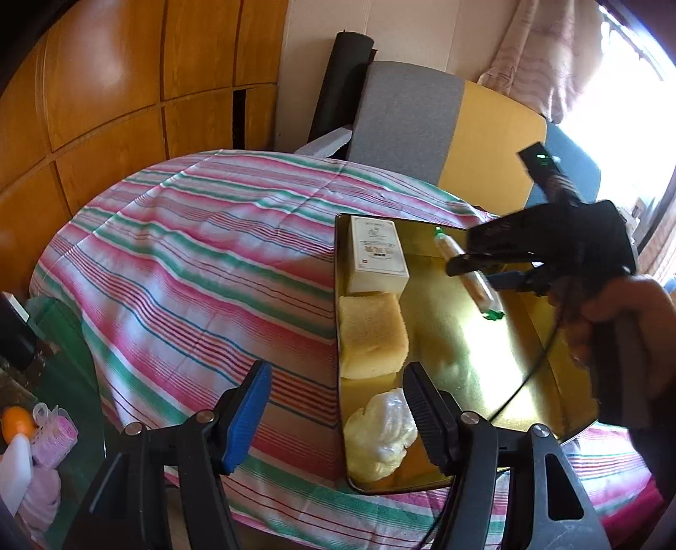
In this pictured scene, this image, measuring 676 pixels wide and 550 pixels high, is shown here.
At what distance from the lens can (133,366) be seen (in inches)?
7.14

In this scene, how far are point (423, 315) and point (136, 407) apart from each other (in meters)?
0.297

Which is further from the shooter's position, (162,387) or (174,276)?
(174,276)

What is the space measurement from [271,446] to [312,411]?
1.69 inches

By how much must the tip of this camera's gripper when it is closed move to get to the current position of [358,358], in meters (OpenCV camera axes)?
(0.017, 0.012, 0.061)

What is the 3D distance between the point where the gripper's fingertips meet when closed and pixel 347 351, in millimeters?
60

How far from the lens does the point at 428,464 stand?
16.5 centimetres

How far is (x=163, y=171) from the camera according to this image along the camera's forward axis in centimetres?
46.5

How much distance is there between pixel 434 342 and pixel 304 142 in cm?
132.8

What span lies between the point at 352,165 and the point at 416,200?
0.150 meters

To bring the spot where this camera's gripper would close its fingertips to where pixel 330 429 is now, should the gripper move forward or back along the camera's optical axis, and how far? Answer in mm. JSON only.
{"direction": "forward", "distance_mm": 50}

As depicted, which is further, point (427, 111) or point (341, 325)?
point (427, 111)

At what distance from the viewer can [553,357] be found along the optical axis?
232 mm

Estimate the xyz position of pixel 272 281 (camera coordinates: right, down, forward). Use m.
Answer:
(-0.069, -0.015, 0.278)

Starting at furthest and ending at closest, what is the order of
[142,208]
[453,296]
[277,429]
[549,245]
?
[142,208], [453,296], [277,429], [549,245]

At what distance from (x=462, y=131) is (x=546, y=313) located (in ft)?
2.720

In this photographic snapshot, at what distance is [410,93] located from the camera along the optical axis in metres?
0.734

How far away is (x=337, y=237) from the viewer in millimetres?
269

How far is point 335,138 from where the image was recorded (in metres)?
0.762

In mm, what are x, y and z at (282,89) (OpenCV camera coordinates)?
(-280, -1085, 1028)

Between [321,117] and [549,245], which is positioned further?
[321,117]

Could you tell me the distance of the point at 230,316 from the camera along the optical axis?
0.238 metres

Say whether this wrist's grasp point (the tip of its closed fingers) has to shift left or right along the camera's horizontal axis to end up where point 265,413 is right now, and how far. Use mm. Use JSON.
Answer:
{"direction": "left", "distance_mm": 54}

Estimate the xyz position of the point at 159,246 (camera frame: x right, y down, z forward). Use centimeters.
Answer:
(-23.5, -6.5, 28.3)

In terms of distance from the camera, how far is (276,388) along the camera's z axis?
0.199 meters

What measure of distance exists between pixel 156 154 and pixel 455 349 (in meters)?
0.910

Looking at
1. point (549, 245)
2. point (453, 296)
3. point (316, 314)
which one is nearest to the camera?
point (549, 245)
